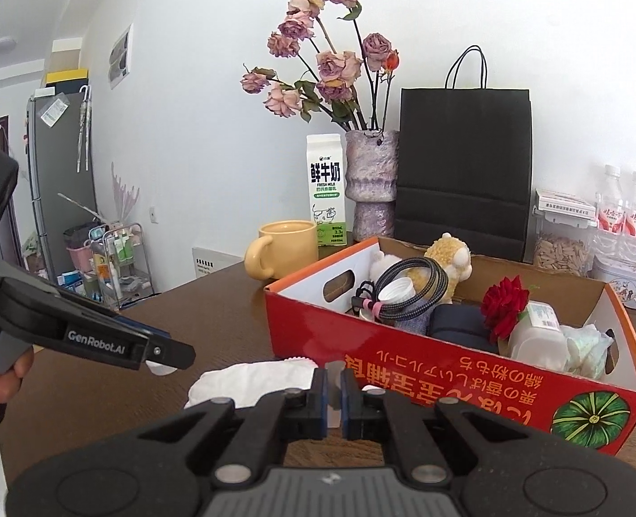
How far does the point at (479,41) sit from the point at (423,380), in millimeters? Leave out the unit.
678
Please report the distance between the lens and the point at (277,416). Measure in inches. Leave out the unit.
3.0
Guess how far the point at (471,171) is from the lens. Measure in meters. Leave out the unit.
0.529
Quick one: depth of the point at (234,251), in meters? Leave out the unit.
1.205
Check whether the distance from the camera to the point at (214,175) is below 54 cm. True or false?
False.
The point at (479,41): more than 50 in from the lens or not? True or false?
False.
